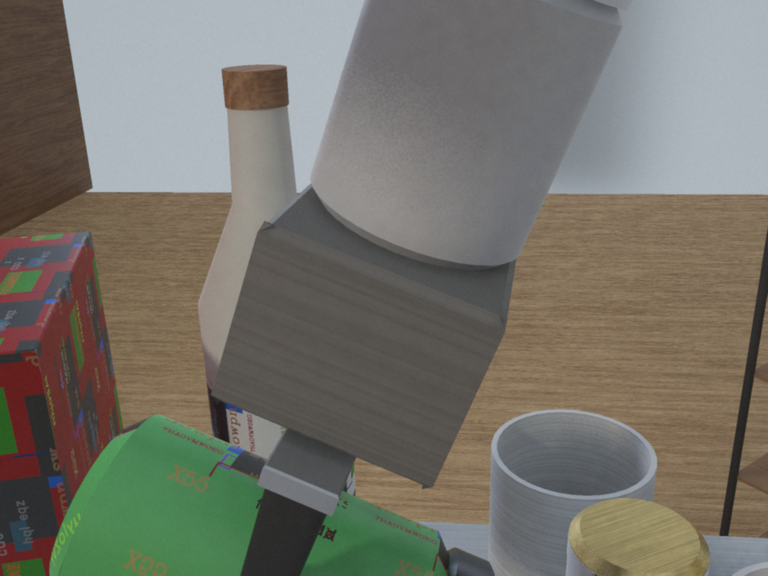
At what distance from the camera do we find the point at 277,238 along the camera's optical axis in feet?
0.536

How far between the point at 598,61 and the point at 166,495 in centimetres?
16.1

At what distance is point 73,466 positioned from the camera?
363mm

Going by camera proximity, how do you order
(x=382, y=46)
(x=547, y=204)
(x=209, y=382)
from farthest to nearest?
(x=547, y=204) > (x=209, y=382) > (x=382, y=46)

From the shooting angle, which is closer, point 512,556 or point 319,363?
point 319,363

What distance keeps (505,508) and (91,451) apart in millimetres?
215

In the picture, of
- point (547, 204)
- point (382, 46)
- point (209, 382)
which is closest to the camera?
point (382, 46)

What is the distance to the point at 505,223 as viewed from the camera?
171 mm

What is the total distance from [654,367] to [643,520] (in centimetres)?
249.2

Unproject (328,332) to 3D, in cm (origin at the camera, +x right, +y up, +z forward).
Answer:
(-1.2, -0.9, 16.9)

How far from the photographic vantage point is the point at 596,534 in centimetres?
31.1

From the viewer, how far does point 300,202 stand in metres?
0.179

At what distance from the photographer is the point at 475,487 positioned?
2071 millimetres

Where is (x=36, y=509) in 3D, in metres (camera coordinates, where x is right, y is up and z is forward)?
(-0.150, -0.096, 0.343)

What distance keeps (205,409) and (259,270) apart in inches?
94.75

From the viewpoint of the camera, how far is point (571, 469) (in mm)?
474

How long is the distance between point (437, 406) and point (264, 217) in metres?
0.225

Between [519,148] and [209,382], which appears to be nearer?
[519,148]

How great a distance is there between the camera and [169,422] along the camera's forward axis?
25.0 centimetres

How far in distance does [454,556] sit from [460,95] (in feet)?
0.489

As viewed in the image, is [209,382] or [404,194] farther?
[209,382]

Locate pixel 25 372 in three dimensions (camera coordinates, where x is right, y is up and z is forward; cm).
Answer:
(-14.5, -3.4, 32.1)

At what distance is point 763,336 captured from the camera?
2878 mm
